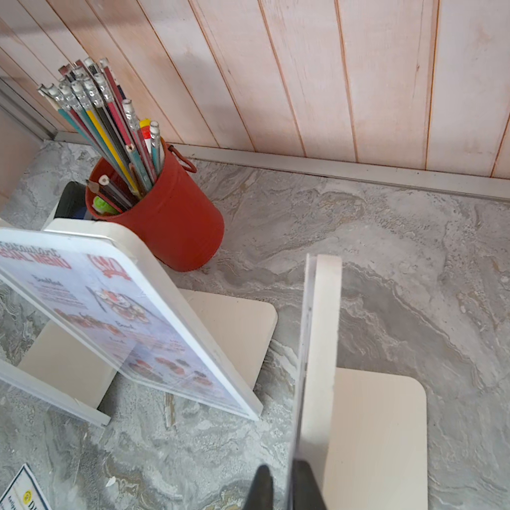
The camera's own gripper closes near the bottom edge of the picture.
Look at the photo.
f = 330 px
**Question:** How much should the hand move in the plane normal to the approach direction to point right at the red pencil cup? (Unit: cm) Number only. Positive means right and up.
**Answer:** (-11.5, 0.0)

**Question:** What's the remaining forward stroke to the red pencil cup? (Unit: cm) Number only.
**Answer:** 26.7

